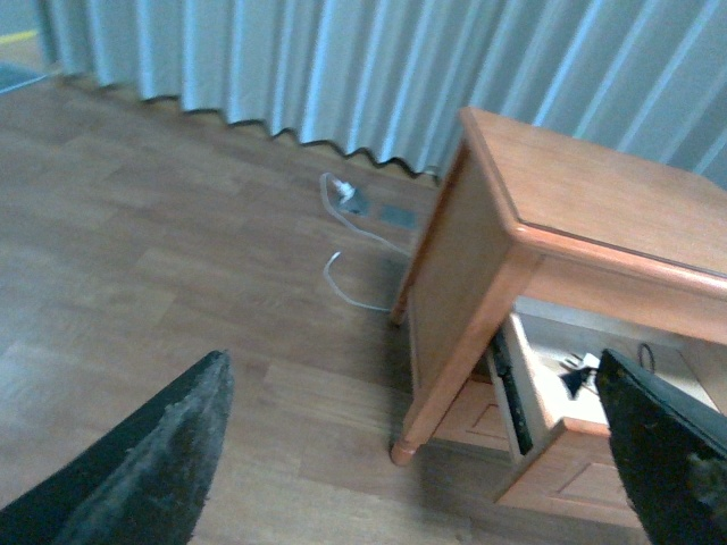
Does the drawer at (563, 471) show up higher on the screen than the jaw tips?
no
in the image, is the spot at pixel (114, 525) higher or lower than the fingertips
lower
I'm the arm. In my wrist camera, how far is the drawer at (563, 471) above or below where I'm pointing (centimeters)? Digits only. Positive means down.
30.3
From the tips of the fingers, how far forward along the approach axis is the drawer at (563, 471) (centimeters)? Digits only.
20.1
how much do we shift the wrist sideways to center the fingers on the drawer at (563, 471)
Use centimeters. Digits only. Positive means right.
18.2
